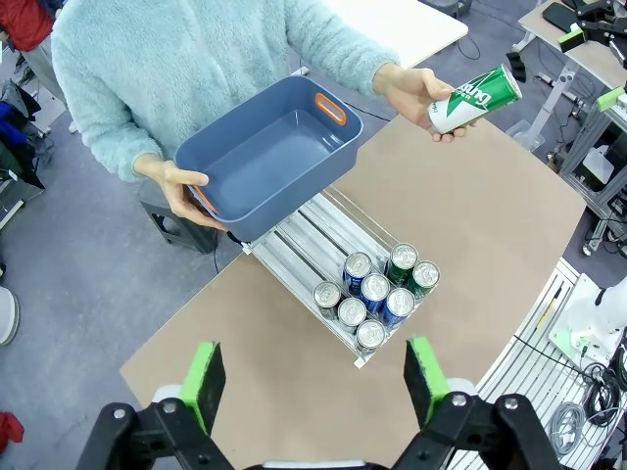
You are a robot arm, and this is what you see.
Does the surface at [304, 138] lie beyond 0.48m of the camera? yes
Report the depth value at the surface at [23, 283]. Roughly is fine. The surface at [23, 283] sits about 1.8m away.
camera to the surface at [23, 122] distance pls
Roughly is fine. That's 1.7m.
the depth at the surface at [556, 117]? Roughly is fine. It's roughly 2.1m from the lens.
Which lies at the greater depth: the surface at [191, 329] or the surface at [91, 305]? The surface at [91, 305] is the farther one.
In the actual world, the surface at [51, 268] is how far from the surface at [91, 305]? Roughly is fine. About 0.5m.
